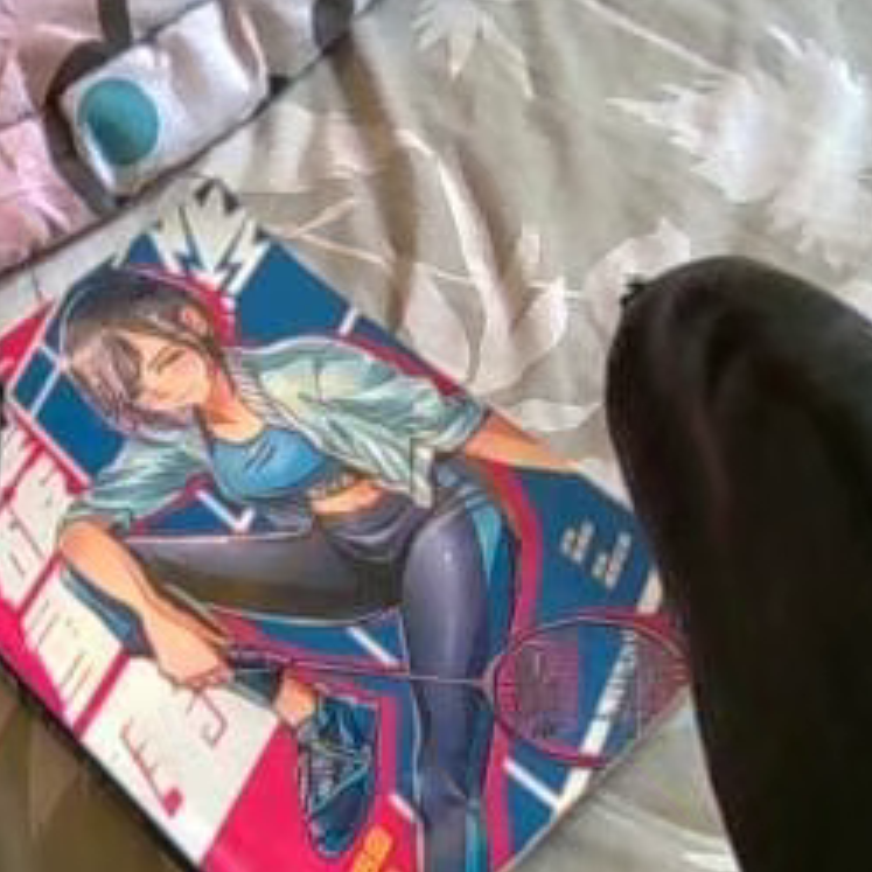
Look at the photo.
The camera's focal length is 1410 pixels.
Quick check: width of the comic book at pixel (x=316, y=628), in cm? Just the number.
15.0
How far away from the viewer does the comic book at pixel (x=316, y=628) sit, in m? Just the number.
0.370
